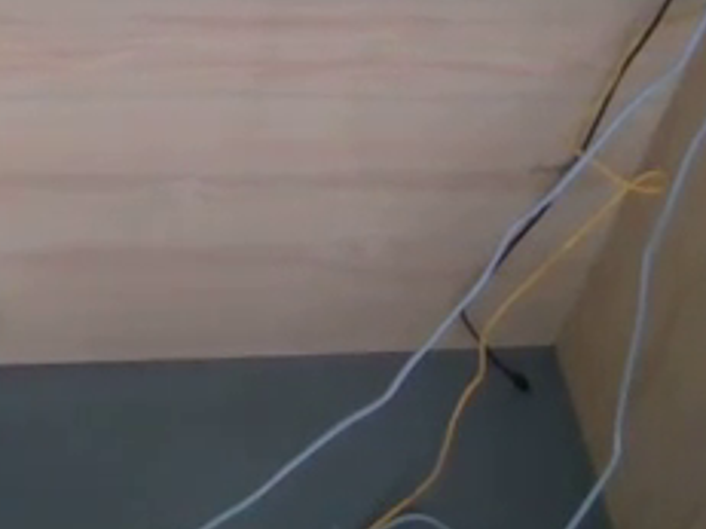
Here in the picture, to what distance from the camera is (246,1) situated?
2.743ft

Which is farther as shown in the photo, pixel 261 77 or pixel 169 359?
pixel 169 359

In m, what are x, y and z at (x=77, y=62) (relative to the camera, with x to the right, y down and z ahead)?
(-0.242, -0.173, 0.856)

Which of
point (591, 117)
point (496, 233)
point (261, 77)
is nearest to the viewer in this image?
point (261, 77)

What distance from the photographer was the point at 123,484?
3.659 feet

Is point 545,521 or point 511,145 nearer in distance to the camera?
point 511,145

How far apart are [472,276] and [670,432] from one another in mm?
268

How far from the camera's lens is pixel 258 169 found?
1001 mm

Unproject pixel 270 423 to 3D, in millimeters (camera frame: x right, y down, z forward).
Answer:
(-100, 186, 1181)

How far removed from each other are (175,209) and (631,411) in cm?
53.4

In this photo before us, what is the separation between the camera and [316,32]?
875 mm

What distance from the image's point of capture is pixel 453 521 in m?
1.156

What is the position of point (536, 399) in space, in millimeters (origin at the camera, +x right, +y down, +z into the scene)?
(214, 163, 1251)

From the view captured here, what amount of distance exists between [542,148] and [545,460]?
0.387 meters

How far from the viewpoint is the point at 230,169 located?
995 mm

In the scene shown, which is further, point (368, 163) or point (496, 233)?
point (496, 233)

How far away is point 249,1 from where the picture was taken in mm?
837

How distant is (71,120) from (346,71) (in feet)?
0.841

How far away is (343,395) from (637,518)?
1.128 ft

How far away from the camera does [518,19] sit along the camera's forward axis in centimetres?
90.0

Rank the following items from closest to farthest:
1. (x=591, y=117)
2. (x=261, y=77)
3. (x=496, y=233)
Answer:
(x=261, y=77), (x=591, y=117), (x=496, y=233)

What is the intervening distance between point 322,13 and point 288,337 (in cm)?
48.0

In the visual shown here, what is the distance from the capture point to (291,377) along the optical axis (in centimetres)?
121.8
